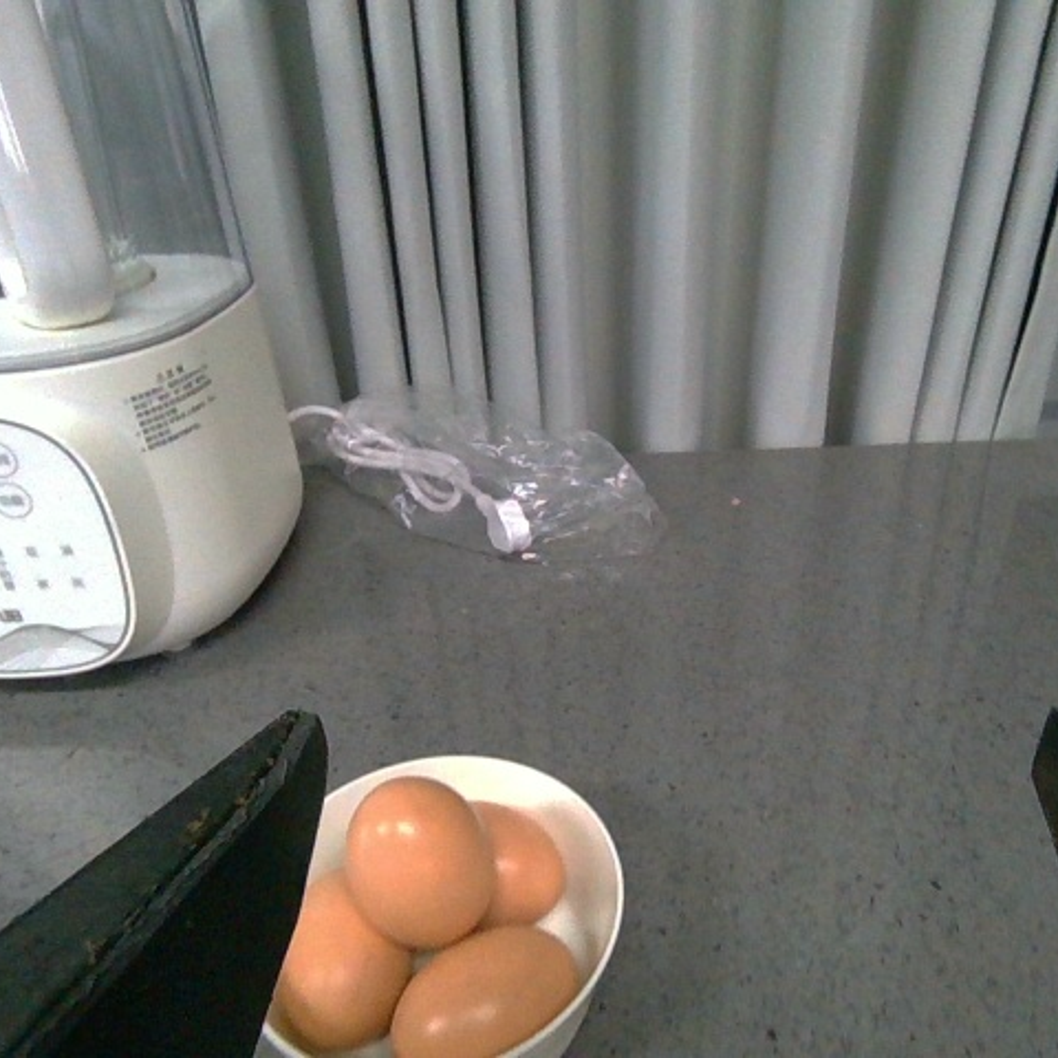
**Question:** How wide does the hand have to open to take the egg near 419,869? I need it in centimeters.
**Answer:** The egg near 419,869 measures 4.1 centimeters across.

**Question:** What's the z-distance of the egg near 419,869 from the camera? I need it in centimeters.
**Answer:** The egg near 419,869 is at a depth of 24.9 centimeters.

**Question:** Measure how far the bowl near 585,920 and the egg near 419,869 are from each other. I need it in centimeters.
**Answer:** The estimated distance from the egg near 419,869 to the bowl near 585,920 is 6.9 centimeters.

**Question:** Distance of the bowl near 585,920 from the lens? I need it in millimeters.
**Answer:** From the viewpoint of this photo, the bowl near 585,920 is 288 millimeters away.

